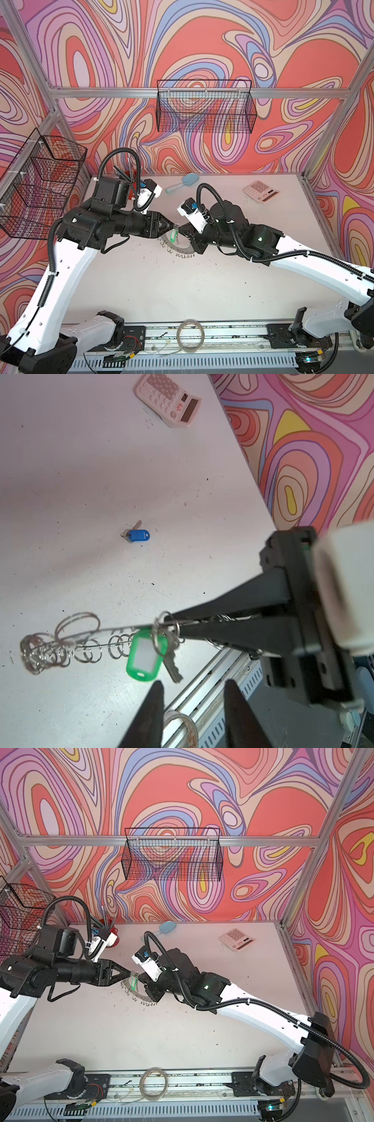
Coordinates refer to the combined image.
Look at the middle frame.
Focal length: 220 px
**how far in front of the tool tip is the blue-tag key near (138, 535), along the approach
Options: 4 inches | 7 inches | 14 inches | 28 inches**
14 inches

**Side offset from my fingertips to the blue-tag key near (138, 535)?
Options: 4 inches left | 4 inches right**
4 inches left

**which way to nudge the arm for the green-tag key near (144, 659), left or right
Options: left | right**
left

